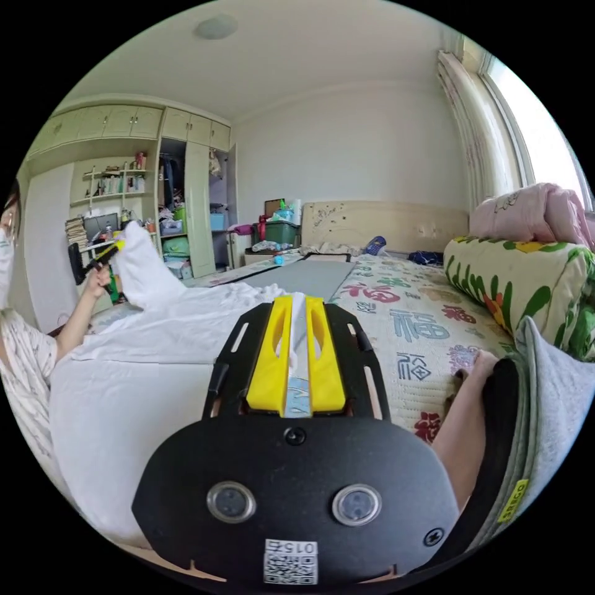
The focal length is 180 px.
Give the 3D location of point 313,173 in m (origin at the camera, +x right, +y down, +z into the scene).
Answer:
(0.220, -1.779, 2.066)

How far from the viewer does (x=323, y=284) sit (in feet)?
2.459

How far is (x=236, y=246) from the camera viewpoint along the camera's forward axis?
2.411 meters

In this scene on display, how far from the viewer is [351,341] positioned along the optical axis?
0.084 meters

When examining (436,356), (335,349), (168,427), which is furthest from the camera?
(436,356)

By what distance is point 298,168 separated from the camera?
83.54 inches

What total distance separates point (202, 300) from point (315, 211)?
6.932 feet

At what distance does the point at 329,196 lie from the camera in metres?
2.075

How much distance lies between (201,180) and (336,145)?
7.031ft

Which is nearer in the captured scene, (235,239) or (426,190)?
(426,190)

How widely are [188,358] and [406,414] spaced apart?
14.45 inches

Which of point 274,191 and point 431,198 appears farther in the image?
point 274,191

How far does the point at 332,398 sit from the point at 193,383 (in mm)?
260

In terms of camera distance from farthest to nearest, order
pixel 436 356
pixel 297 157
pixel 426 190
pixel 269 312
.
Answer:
pixel 297 157
pixel 426 190
pixel 436 356
pixel 269 312

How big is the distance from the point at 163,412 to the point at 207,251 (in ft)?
9.987

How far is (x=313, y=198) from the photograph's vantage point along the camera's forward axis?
2.180 metres

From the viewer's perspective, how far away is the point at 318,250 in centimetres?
185.7

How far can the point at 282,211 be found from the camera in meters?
2.188

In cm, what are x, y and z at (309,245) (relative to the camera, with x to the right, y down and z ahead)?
(13.7, -68.1, 203.6)

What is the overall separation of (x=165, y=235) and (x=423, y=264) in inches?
126.65

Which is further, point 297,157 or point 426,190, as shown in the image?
point 297,157

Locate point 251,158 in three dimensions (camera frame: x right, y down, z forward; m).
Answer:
(-0.796, -2.440, 2.346)

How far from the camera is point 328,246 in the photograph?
1952mm
